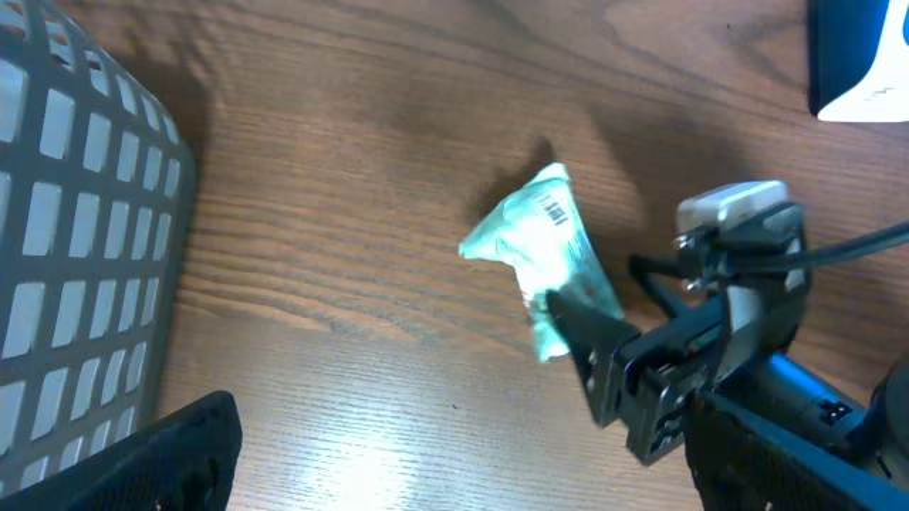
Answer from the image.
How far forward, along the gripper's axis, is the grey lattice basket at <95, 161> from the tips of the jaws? Still 0.115 metres.
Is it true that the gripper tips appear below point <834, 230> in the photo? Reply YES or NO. YES.
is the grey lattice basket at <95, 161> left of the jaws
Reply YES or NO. YES
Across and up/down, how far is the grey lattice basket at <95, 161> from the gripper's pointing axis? It's 0.149 metres to the left and 0.025 metres up in the gripper's frame.
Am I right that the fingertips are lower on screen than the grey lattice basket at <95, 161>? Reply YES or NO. YES.
